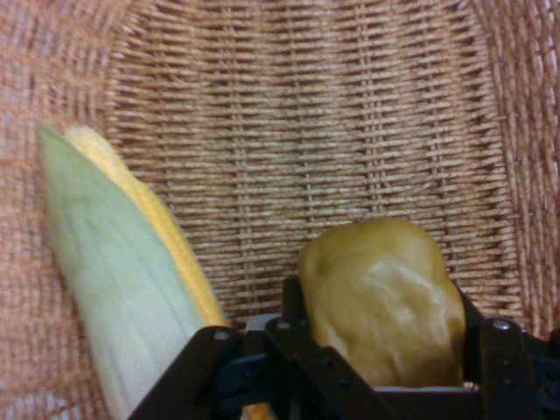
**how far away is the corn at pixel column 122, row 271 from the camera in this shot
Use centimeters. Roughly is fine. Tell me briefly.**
The camera sees the corn at pixel column 122, row 271 at a depth of 20 centimeters.

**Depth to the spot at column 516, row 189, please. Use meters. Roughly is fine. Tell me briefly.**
The spot at column 516, row 189 has a depth from the camera of 0.23 meters.

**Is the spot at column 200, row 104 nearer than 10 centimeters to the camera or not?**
No.

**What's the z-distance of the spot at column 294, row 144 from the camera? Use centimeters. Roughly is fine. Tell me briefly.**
The spot at column 294, row 144 is at a depth of 24 centimeters.

